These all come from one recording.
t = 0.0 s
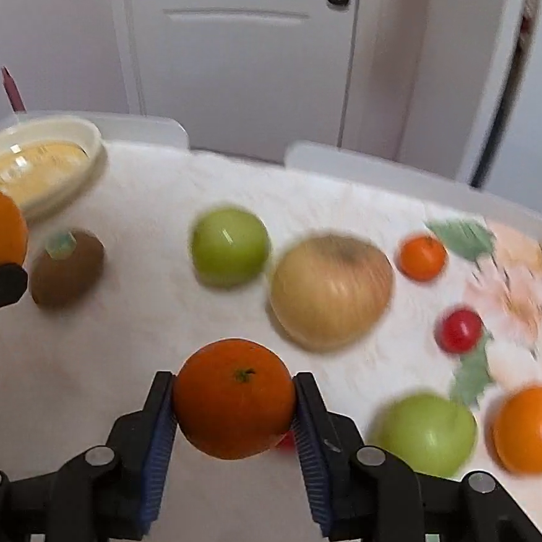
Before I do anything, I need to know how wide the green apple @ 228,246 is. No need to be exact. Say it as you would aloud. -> Five centimetres.
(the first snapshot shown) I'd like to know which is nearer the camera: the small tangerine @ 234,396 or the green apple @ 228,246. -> The small tangerine.
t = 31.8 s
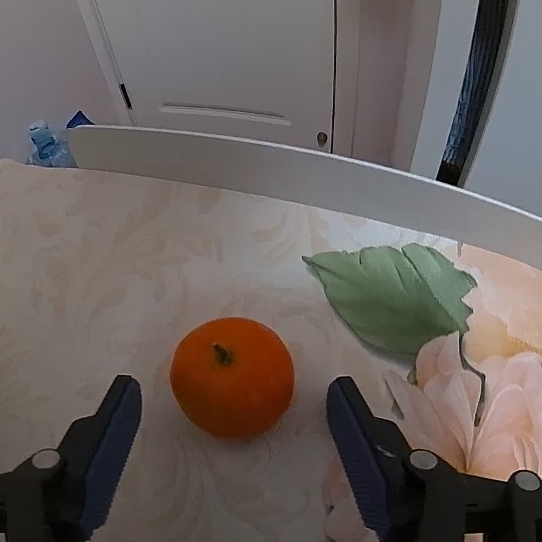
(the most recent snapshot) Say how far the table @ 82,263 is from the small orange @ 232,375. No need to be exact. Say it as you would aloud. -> Ten centimetres.
